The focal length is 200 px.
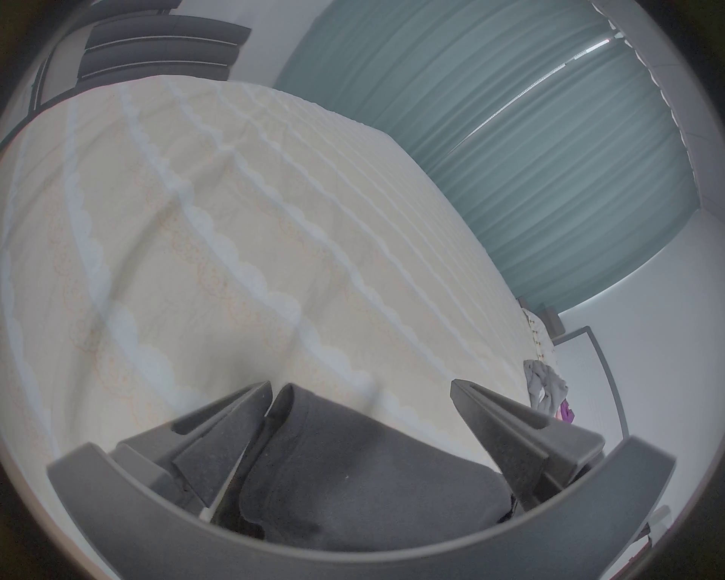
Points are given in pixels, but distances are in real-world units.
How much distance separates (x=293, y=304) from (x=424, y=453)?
163 millimetres

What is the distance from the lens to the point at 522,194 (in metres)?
1.039

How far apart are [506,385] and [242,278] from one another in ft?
1.619

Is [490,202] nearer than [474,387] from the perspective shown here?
No

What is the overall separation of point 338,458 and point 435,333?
0.184m

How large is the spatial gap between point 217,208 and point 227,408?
0.139 meters

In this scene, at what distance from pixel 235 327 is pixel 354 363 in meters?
0.087

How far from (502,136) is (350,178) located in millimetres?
1388

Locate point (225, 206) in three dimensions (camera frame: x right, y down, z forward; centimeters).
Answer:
(-10.7, -6.6, 12.9)

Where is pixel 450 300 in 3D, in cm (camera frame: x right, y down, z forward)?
(15.1, 1.8, 31.6)

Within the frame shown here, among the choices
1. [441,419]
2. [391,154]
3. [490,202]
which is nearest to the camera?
[441,419]

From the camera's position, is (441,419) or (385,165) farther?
(385,165)

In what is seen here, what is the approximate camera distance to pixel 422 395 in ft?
0.566

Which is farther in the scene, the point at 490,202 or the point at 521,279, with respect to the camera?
the point at 521,279

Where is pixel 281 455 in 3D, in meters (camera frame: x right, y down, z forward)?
(-0.041, 0.084, 0.077)

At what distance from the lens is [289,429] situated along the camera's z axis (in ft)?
0.287

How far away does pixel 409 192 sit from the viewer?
49.3 centimetres

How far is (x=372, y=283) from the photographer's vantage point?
0.661 feet

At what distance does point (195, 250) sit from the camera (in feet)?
0.332

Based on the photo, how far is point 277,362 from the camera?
108 mm

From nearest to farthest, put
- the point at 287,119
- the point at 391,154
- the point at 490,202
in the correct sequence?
the point at 287,119
the point at 391,154
the point at 490,202

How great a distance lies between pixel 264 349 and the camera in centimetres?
10.7

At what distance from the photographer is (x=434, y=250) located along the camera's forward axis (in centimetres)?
38.2
